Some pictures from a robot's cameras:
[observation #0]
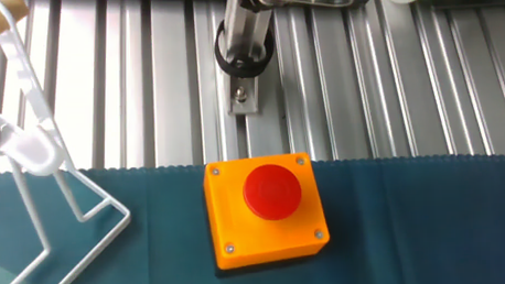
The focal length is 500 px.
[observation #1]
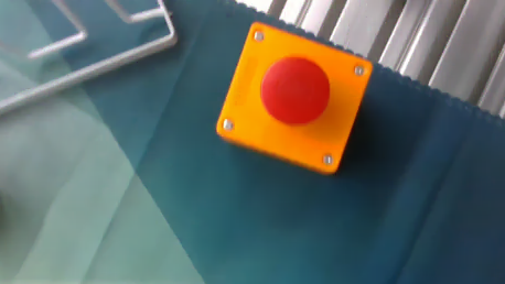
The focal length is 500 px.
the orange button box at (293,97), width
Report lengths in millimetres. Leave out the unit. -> 76
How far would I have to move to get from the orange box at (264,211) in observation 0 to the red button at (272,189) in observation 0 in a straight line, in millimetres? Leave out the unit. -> 17
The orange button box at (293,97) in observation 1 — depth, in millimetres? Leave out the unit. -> 278
